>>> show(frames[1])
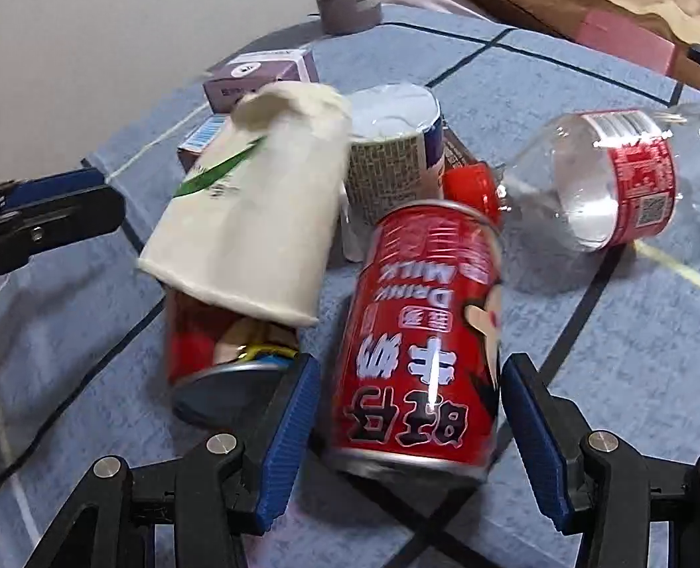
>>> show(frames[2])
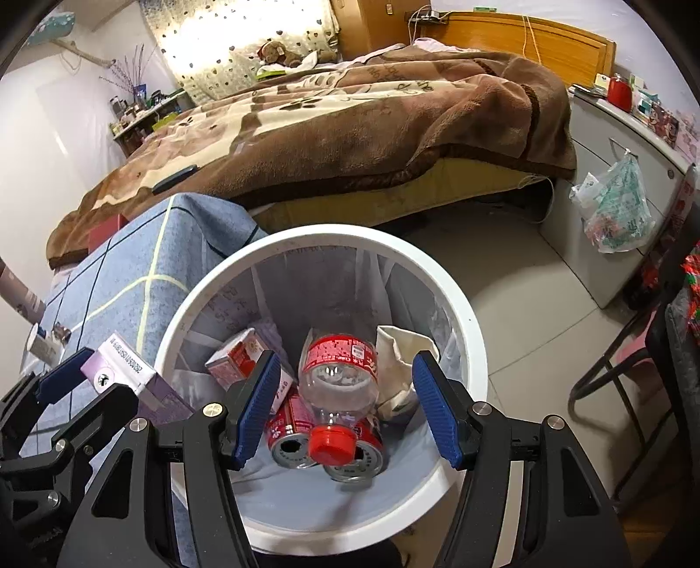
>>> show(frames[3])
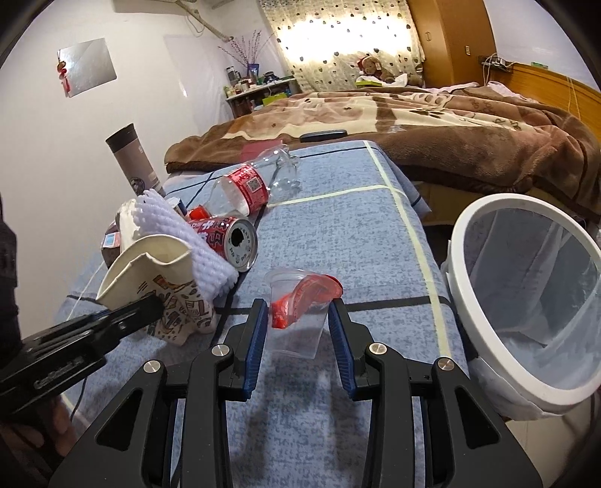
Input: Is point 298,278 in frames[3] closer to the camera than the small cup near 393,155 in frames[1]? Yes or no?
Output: yes
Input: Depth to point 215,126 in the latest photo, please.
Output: 89.1cm
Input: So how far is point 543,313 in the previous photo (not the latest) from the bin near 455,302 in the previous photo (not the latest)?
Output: 69.6cm
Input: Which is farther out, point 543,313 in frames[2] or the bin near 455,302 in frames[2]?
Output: point 543,313 in frames[2]
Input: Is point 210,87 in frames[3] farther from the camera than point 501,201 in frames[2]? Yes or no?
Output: yes
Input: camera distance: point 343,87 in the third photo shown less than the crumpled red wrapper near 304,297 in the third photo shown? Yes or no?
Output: no
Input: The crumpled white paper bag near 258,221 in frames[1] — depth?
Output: 11.4cm
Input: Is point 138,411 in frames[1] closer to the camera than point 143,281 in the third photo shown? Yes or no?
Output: no
